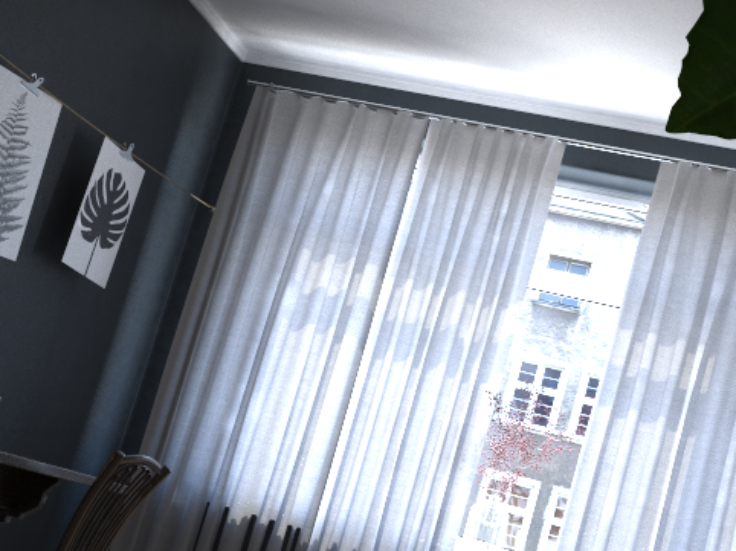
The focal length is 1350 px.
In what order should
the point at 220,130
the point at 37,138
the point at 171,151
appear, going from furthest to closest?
the point at 220,130 → the point at 171,151 → the point at 37,138

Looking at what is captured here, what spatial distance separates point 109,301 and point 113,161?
749mm

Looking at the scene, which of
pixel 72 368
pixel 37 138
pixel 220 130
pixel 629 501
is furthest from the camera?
pixel 220 130

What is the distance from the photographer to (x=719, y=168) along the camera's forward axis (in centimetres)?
603

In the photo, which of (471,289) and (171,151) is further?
(171,151)

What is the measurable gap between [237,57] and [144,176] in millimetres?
995

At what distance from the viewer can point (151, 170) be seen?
642 cm

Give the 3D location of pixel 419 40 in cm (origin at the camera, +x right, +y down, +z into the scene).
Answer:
(23, -106, 622)

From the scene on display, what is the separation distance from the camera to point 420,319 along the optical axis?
6.25 meters

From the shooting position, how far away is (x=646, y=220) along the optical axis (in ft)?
20.0

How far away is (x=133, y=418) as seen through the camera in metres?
6.69

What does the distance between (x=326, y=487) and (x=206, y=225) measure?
5.09 ft

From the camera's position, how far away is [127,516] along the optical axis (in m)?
3.73

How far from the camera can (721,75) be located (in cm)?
71

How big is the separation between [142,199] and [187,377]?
0.88 meters

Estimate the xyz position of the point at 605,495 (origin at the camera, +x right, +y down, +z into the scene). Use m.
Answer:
(1.02, 0.95, 5.76)

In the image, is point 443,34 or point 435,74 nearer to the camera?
point 443,34

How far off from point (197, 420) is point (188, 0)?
197 centimetres

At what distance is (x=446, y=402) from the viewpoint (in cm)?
606

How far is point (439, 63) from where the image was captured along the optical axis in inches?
253

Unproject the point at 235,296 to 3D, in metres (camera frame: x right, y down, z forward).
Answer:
(-0.64, 0.10, 6.53)

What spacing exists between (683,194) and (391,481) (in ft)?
6.00
